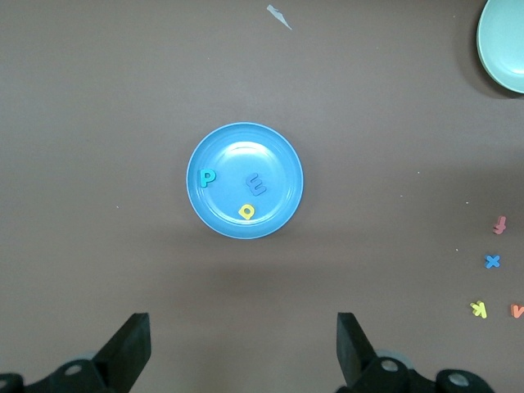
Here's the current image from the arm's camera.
Determine if the blue plate at (244, 180) is positioned left of the end effector. (yes/no)
yes
Quick check: fingertips to the blue plate at (244, 180), along the approach axis, how far? Use a full sentence.
In the pointing direction, the distance still to close between the jaws and the blue plate at (244, 180) is 39.6 cm.
camera view, up or down, to get the fingers pointed at the blue plate at (244, 180)
Use a full sentence.
For pointing at the blue plate at (244, 180), the required shift in the wrist image is up.
